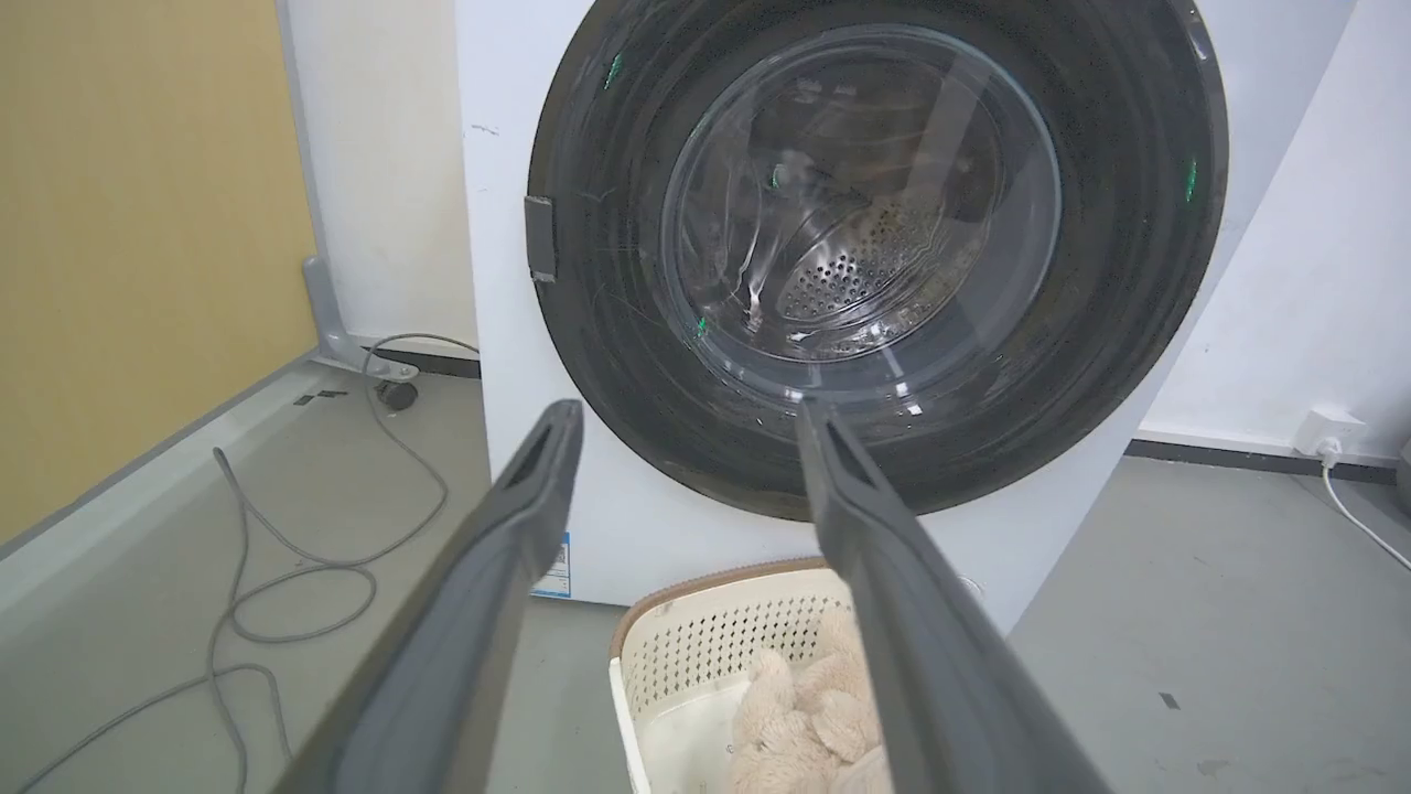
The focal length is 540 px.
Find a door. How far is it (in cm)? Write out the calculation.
Position in the image: (1126, 276)
Opposite edges: (530, 260), (1208, 260)
Size in the image = 1208 − 530 = 678 px
Physical size ≈ 48.3 cm
Depth = focal length × physical size / size in the image = 540 × 48.3 / 678 = 38.5 cm
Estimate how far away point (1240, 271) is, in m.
0.92
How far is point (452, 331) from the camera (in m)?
1.07
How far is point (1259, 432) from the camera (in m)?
1.08
